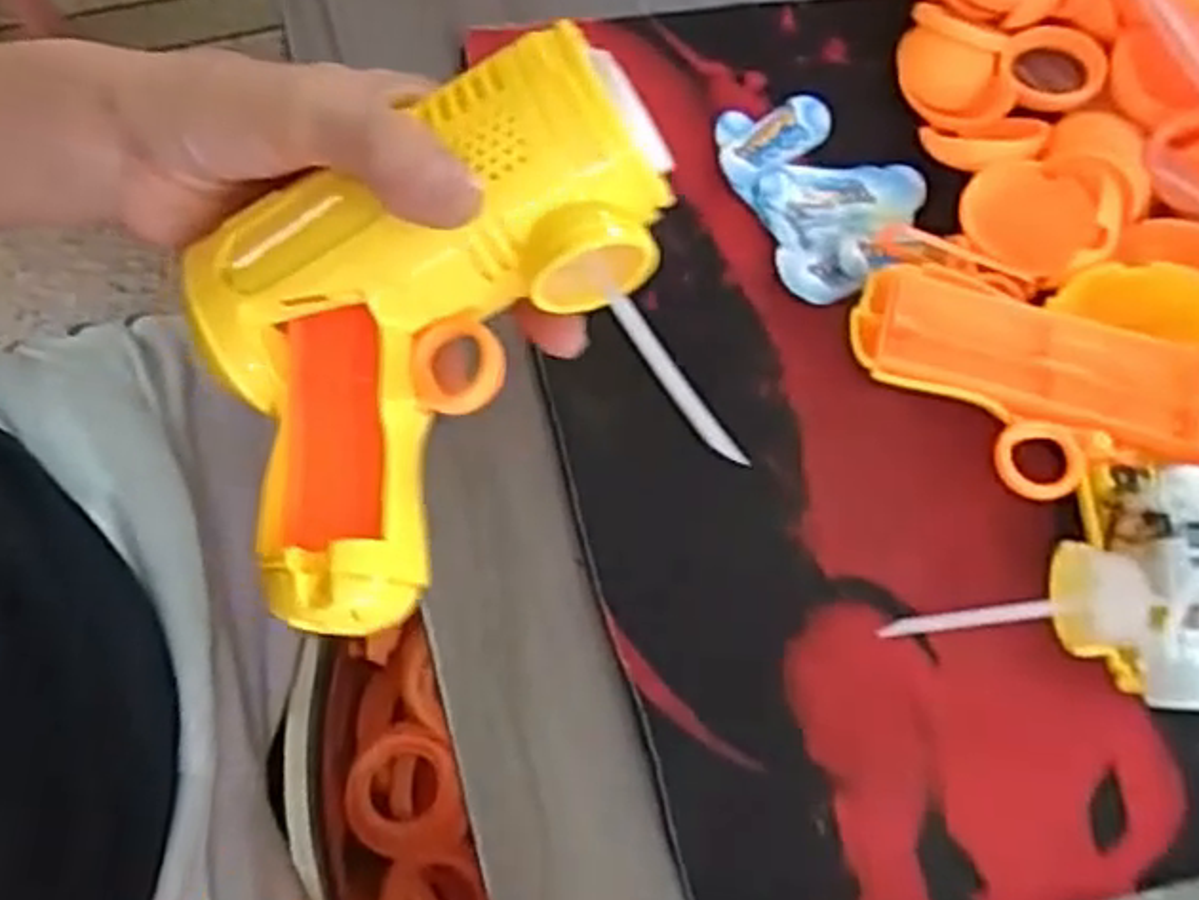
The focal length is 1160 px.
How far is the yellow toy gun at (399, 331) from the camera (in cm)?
31.0
